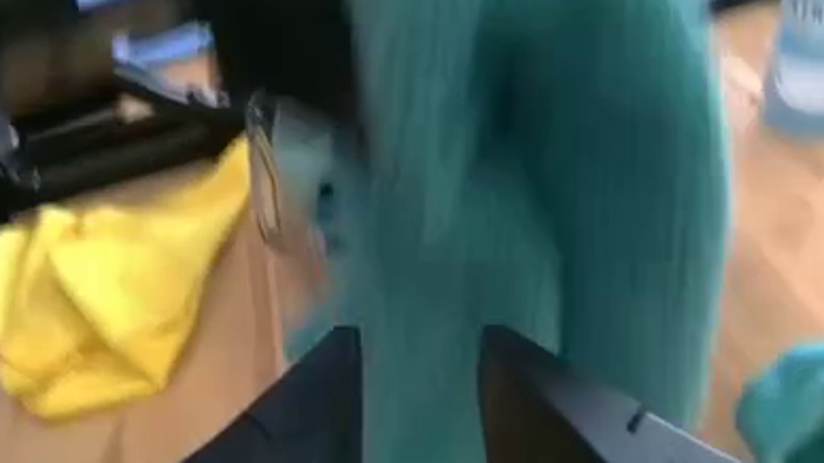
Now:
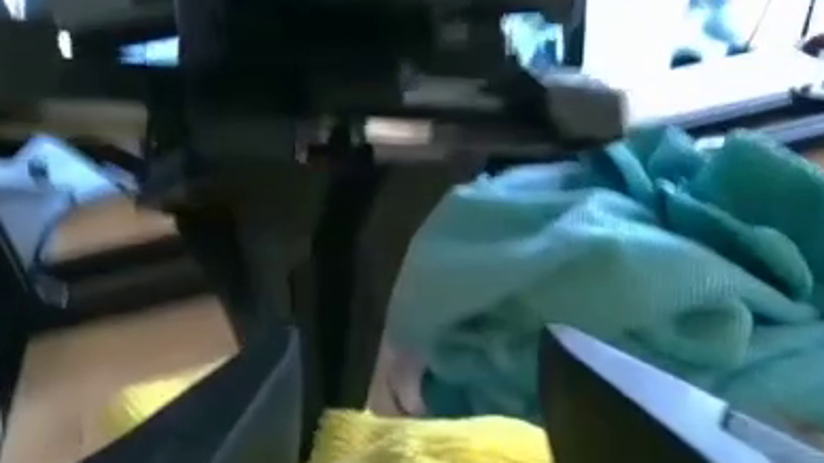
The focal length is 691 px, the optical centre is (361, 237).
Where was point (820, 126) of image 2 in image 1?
out of view
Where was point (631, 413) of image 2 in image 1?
on the gripper
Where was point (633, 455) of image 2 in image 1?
on the gripper
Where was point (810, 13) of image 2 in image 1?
out of view
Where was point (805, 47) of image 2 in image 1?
out of view
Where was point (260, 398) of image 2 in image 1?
on the gripper
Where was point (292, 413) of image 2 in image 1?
on the gripper
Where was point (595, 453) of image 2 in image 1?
on the gripper
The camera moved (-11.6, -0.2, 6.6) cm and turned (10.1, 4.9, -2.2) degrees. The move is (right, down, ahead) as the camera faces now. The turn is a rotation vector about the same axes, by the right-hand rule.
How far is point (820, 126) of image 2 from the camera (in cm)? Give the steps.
In image 1: out of view, so can't triangulate
Depth by eye ≈ 58.4 cm
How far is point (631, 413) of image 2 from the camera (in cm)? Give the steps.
In image 1: it moves with the camera, so can't triangulate
Depth by eye ≈ 7.6 cm
